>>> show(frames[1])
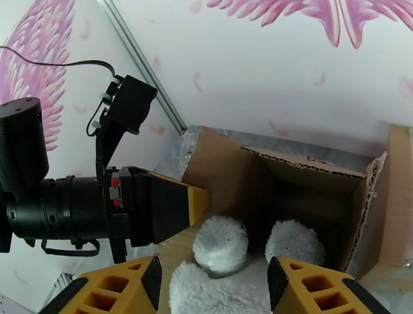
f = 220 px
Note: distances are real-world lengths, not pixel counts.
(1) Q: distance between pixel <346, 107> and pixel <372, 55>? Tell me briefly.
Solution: Around 0.139 m.
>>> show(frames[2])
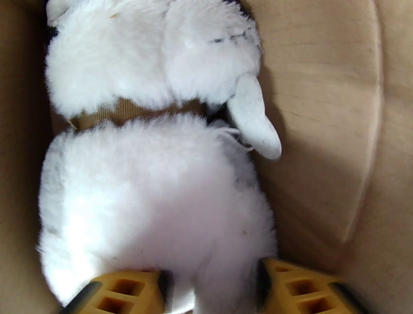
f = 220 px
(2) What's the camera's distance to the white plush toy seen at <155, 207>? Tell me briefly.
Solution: Looks like 0.082 m.
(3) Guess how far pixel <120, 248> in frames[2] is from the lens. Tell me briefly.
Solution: Roughly 0.075 m from the viewpoint.
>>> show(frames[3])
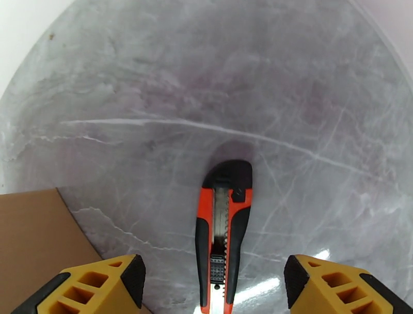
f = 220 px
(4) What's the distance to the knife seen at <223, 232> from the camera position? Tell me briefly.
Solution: Depth: 0.165 m.
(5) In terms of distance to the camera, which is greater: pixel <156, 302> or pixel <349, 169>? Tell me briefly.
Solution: It's pixel <156, 302>.
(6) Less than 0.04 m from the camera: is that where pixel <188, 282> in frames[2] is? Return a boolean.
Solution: false
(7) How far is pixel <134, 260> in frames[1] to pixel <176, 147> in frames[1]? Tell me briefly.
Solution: ~0.677 m
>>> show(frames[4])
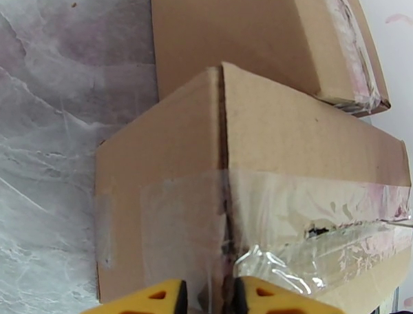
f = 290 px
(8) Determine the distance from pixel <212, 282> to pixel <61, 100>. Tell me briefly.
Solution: Around 0.190 m, point to point.
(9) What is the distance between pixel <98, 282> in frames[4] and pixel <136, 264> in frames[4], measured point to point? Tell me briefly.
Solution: 0.093 m
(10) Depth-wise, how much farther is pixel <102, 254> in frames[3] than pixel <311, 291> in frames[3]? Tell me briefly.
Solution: Depth difference is 0.132 m.
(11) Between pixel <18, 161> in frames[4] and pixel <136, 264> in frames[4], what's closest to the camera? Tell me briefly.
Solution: Should be pixel <136, 264> in frames[4].
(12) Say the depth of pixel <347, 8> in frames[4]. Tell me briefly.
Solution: The depth is 0.181 m.
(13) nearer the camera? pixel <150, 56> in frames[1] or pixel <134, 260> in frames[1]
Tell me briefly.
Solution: The closer one is pixel <134, 260> in frames[1].
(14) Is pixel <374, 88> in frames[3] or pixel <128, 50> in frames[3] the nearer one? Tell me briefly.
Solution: Closer: pixel <374, 88> in frames[3]
